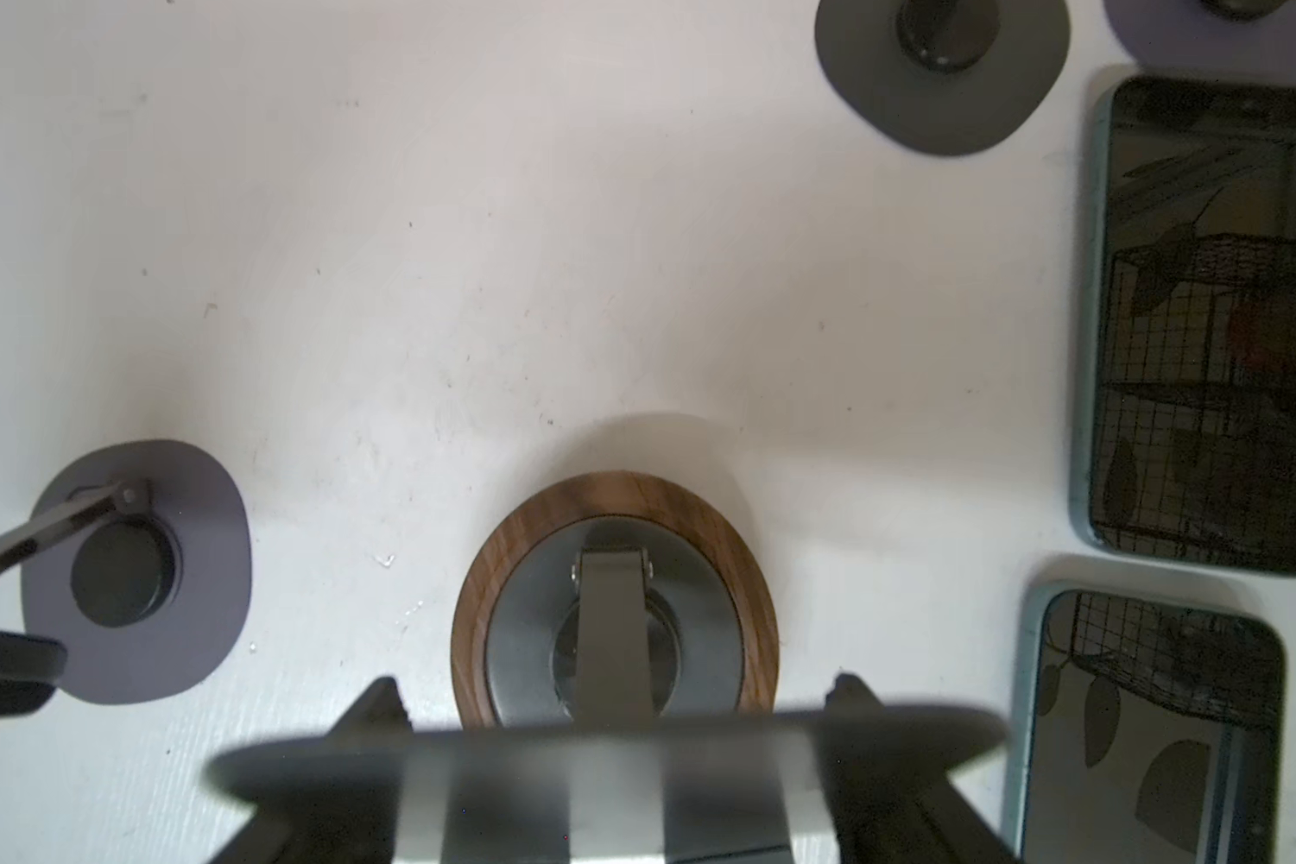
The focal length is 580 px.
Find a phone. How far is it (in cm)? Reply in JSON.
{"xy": [1204, 401], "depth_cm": 18.4}
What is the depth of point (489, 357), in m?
0.202
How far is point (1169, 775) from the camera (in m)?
0.171
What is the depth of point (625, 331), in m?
0.201
